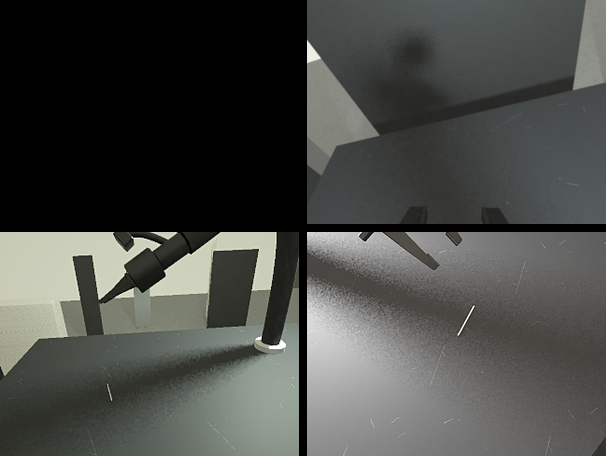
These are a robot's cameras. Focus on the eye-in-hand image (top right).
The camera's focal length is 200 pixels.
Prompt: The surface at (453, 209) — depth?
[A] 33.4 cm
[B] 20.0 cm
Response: [A]

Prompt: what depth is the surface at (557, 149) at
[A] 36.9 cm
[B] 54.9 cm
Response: [A]

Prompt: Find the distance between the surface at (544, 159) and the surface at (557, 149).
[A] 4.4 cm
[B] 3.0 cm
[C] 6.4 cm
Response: [B]

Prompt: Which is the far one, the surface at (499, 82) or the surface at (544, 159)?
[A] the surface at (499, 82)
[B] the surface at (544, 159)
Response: [A]

